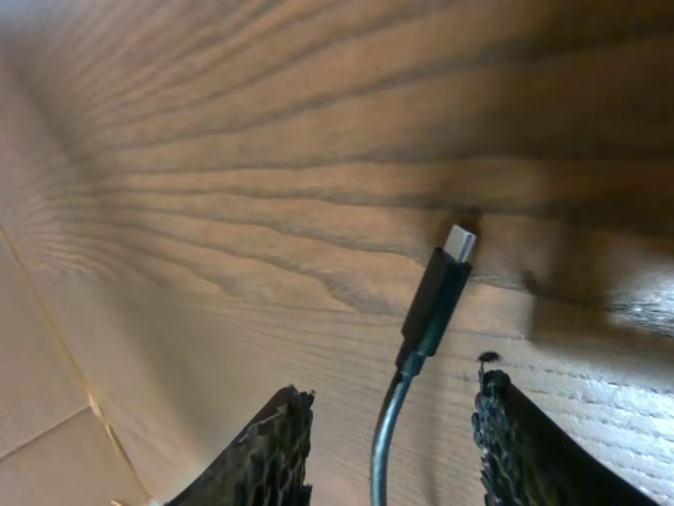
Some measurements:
### What is the depth value of the point at (20,37)?
A: 16.6 inches B: 10.7 inches
B

### What is the depth value of the point at (204,402)?
A: 12.3 inches B: 4.4 inches C: 7.3 inches
A

### What is the depth value of the point at (416,345)?
A: 1.0 inches B: 2.0 inches C: 4.2 inches
C

### What is the depth value of the point at (40,284)?
A: 52.1 inches B: 26.3 inches C: 13.3 inches
B

